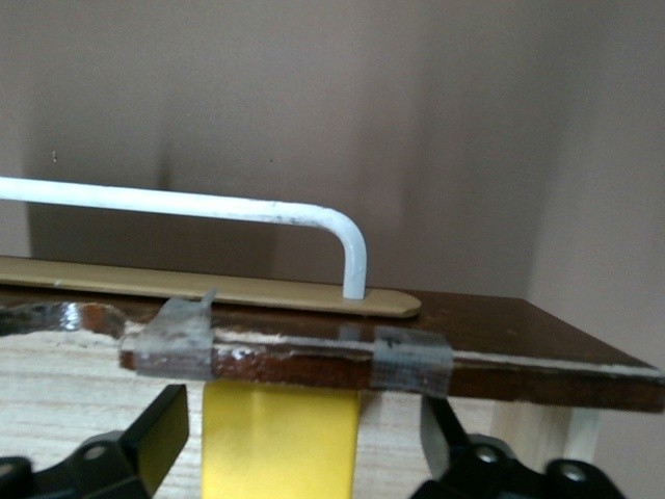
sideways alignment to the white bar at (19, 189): left by 91 millimetres
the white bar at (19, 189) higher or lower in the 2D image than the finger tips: higher
